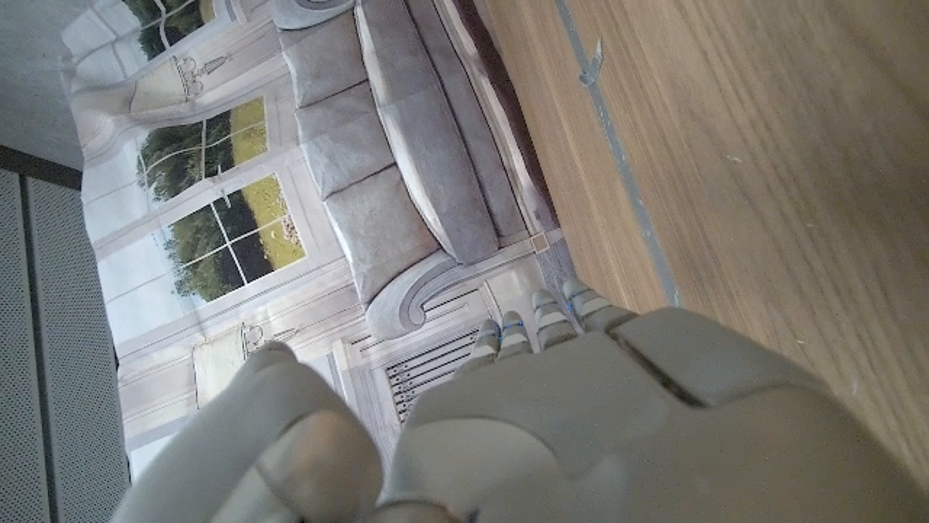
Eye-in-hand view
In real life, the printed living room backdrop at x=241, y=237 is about 38.3 centimeters long.
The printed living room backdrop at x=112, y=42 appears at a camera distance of 69.6 centimeters.
